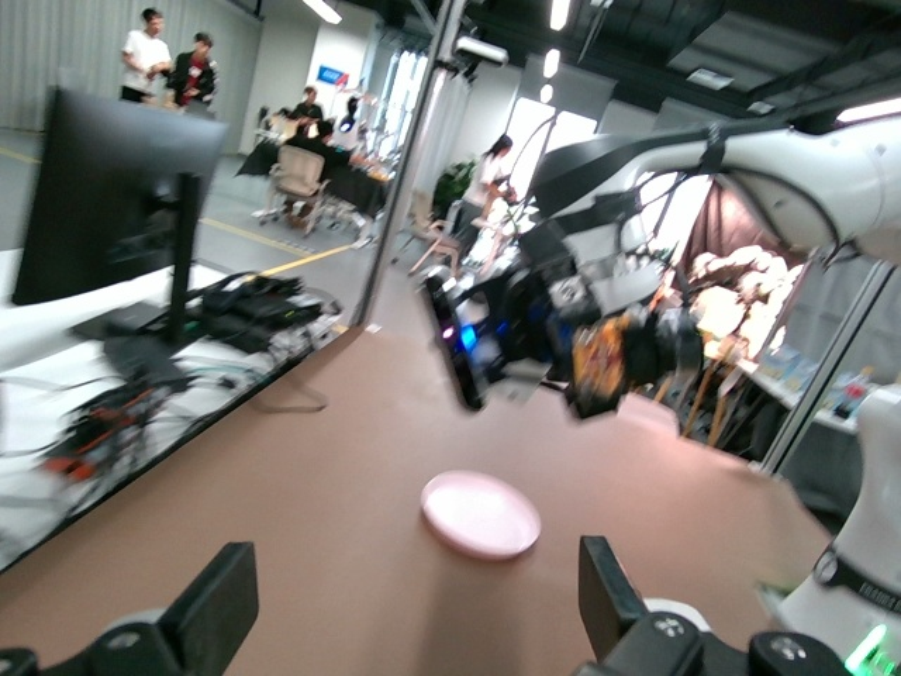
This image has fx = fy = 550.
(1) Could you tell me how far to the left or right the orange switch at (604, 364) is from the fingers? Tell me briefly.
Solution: Looks like 5.6 inches right.
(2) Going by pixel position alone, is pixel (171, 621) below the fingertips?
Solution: Yes.
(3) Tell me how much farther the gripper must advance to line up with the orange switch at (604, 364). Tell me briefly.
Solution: Roughly 12.6 inches.
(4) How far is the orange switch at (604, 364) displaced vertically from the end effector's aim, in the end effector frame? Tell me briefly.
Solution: Shift 0.7 inches up to line up.
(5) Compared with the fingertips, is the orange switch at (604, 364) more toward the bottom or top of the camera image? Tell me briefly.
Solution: The orange switch at (604, 364) is closer to the top edge than the fingertips.
